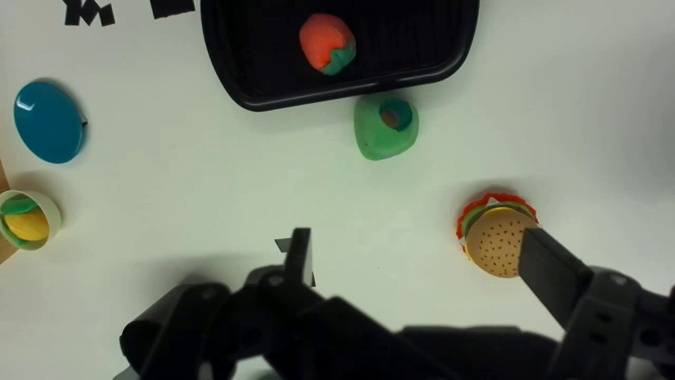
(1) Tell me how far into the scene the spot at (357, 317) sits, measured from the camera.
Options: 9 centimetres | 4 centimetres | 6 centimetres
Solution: 9 centimetres
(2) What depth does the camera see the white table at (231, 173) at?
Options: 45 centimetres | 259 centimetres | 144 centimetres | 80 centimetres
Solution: 45 centimetres
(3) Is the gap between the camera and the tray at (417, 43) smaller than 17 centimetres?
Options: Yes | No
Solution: No
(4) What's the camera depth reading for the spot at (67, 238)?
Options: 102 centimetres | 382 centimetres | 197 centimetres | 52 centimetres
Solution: 52 centimetres
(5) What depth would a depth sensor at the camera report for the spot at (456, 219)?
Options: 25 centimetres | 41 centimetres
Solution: 41 centimetres
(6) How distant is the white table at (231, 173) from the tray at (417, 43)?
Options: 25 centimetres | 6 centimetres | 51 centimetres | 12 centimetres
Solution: 25 centimetres
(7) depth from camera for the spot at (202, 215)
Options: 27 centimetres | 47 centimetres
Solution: 47 centimetres
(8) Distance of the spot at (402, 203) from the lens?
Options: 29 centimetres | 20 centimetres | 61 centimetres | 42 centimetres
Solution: 42 centimetres
